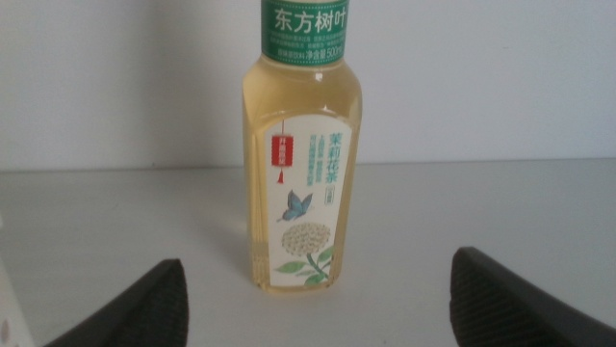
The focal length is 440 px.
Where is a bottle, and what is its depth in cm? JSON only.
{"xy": [302, 90], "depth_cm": 21.3}
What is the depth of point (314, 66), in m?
0.211
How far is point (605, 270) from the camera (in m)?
0.320
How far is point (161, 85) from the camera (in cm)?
35.8
